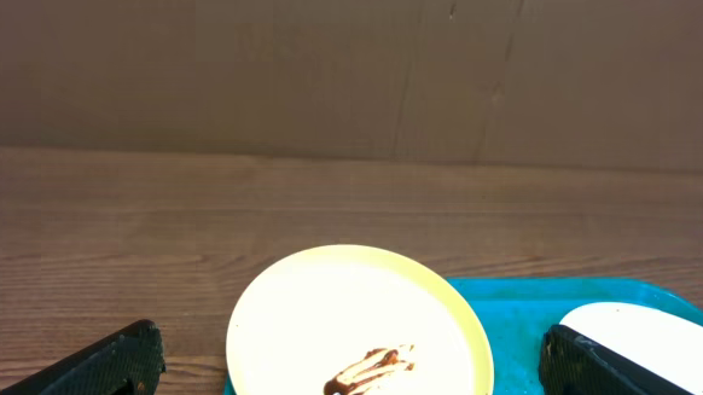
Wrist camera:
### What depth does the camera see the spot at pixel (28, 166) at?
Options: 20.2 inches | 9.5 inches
20.2 inches

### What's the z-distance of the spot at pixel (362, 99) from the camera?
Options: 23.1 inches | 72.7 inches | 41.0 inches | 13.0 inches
23.1 inches

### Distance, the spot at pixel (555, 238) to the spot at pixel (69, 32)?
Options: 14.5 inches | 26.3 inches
26.3 inches

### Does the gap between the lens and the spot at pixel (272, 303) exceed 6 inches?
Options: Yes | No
Yes

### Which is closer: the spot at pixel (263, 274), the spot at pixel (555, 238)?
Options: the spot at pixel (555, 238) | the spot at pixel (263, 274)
the spot at pixel (263, 274)

